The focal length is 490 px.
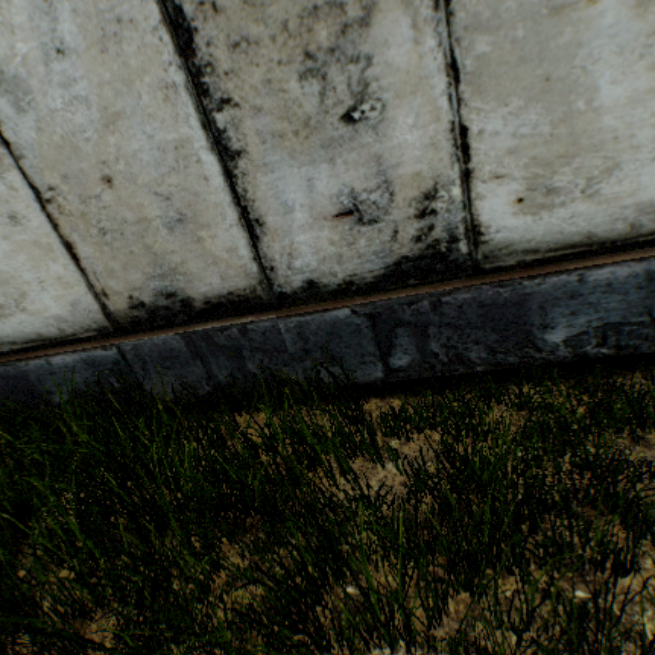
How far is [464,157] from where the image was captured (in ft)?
8.15

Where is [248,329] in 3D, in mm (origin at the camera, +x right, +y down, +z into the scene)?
(-539, 5, 3220)

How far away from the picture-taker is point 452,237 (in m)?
2.74

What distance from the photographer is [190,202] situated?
9.13 feet

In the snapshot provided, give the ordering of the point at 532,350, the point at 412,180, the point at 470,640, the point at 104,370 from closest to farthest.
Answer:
the point at 470,640
the point at 412,180
the point at 532,350
the point at 104,370

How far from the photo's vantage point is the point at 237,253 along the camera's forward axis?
2.94 m

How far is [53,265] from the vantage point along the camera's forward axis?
3150 millimetres

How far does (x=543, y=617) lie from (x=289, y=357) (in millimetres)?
1950

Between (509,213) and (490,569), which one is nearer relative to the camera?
(490,569)

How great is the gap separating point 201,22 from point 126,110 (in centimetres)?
62

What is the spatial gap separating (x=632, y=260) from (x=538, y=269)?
17.7 inches

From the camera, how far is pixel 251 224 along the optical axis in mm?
2820

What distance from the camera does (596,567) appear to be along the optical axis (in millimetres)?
2198

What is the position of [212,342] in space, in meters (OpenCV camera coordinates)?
(-0.81, 0.10, 3.32)

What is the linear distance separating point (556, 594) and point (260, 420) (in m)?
2.19

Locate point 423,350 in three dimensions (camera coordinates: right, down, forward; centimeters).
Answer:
(60, 14, 315)

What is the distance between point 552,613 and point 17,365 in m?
3.84

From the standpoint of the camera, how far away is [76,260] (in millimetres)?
3109

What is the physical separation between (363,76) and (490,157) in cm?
74

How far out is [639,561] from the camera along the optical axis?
2.22 m

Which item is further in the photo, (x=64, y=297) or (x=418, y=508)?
(x=64, y=297)

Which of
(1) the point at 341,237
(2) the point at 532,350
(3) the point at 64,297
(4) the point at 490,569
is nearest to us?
(4) the point at 490,569

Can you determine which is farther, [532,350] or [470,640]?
[532,350]
